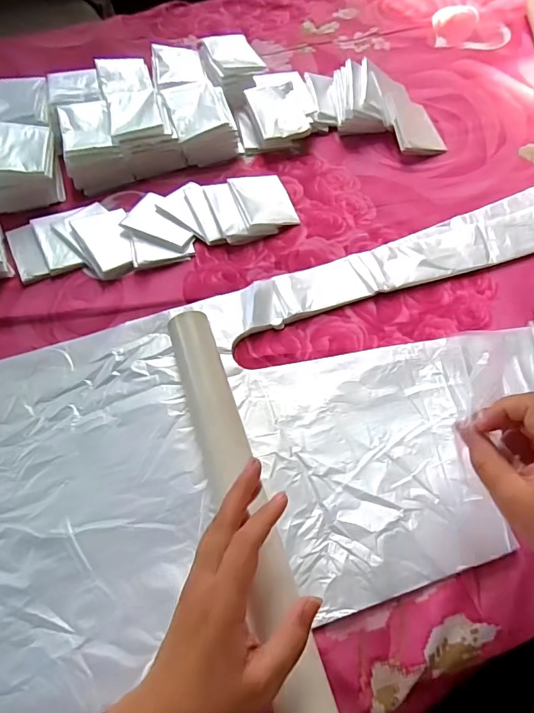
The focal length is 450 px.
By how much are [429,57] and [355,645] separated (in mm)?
734

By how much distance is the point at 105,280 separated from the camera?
1.580 feet

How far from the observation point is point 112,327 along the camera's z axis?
44.1cm

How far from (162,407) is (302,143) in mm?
384

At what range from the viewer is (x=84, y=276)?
0.483 meters

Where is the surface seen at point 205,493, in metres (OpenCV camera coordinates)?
(-0.050, 0.112, 0.366)

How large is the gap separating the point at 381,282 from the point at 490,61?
442 mm

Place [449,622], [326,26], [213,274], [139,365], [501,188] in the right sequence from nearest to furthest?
[449,622] → [139,365] → [213,274] → [501,188] → [326,26]

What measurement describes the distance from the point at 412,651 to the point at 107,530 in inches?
9.74

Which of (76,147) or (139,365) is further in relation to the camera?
(76,147)

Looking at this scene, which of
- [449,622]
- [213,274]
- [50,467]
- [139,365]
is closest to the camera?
[449,622]

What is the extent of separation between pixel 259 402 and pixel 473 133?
1.474 ft

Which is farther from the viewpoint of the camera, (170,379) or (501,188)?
(501,188)

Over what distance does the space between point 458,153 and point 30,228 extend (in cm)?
51.7

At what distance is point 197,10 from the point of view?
2.335ft

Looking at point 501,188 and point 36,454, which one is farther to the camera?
point 501,188

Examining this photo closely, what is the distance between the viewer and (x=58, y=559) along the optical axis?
1.154 ft

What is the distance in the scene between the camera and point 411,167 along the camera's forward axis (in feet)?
1.806

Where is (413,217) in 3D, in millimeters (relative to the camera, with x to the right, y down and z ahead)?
(167, -158, 508)

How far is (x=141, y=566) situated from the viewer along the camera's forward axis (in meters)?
0.350

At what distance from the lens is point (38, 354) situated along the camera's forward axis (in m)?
0.431

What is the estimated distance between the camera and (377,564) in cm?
34.0

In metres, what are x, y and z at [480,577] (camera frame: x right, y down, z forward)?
(0.163, 0.169, 0.340)
